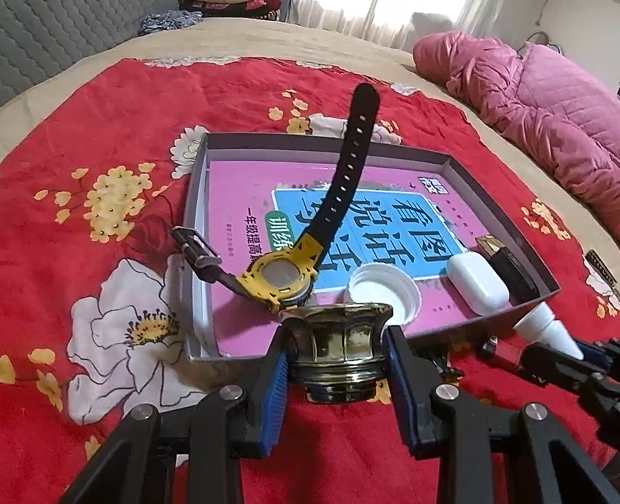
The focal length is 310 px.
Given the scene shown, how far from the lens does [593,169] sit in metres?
0.495

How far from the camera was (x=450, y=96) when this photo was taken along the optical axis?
32.81 inches

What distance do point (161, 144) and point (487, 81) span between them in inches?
36.35

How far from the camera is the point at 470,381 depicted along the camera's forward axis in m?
0.181

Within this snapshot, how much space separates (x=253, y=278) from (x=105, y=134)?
286mm

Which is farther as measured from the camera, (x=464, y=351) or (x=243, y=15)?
(x=243, y=15)

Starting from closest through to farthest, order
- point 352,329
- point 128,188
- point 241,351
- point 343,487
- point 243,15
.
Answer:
point 352,329 < point 343,487 < point 241,351 < point 128,188 < point 243,15

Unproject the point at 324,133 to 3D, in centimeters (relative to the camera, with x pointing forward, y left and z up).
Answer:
(37.7, -1.7, 15.4)

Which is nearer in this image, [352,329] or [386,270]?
[352,329]

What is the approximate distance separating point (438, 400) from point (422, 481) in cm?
10.6

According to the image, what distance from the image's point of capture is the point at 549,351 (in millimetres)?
120

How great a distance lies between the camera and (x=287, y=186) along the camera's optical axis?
280mm

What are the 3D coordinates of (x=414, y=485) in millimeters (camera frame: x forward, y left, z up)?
(123, -53, -128)

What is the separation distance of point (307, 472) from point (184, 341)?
0.090 meters

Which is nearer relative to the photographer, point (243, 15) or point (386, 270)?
point (386, 270)

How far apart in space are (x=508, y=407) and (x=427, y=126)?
19.69 inches

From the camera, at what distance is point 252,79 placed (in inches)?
18.30

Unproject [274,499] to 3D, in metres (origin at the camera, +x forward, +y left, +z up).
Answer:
(0.111, 0.021, -0.120)

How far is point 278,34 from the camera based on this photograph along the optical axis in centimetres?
100.6

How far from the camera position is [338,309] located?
98 mm

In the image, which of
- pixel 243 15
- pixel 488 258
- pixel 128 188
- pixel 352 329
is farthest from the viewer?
pixel 243 15

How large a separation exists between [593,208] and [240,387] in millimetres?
896

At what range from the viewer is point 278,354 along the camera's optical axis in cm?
9.7
